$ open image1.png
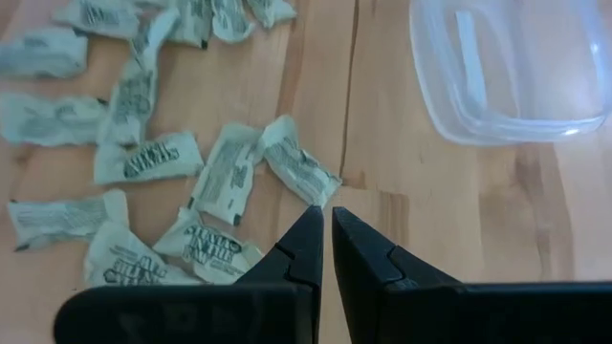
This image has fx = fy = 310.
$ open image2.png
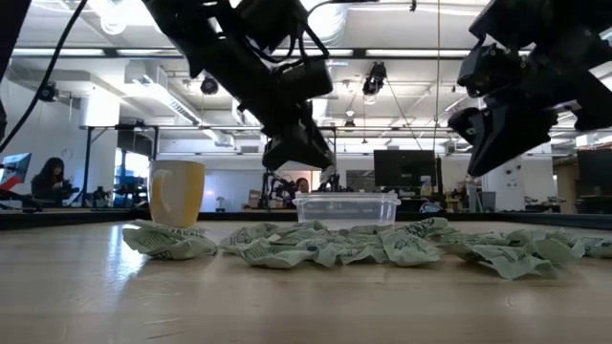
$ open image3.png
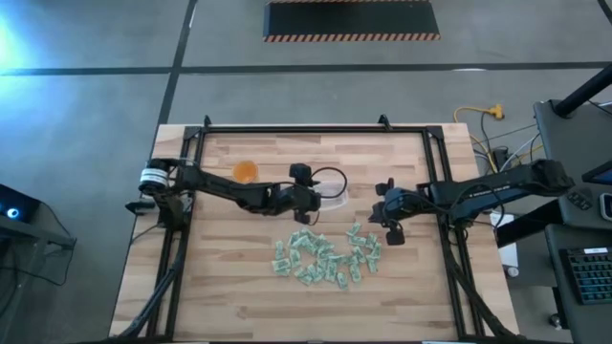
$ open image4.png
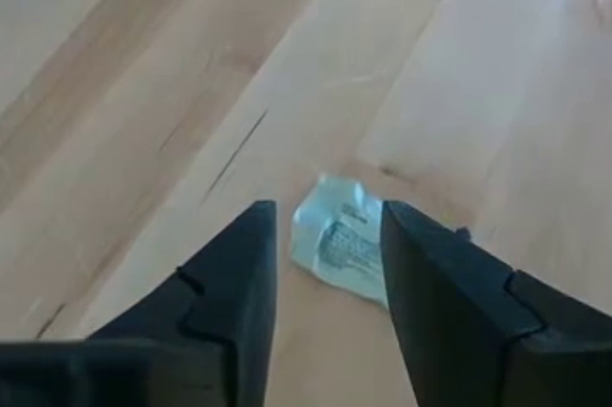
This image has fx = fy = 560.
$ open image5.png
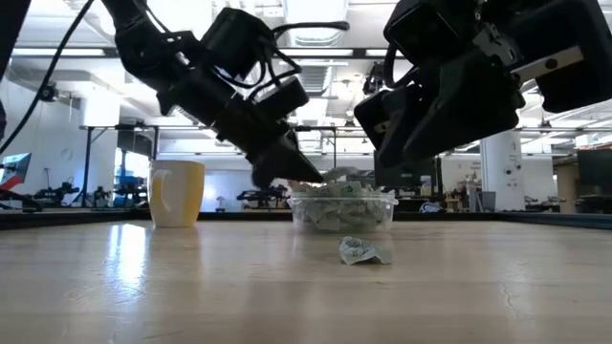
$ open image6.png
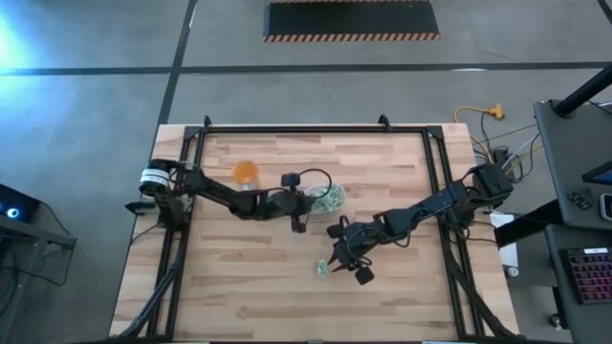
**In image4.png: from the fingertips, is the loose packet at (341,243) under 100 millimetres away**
Yep

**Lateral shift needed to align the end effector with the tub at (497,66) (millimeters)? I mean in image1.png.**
126 millimetres to the right

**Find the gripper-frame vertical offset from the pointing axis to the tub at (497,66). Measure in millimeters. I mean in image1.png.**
49 millimetres up

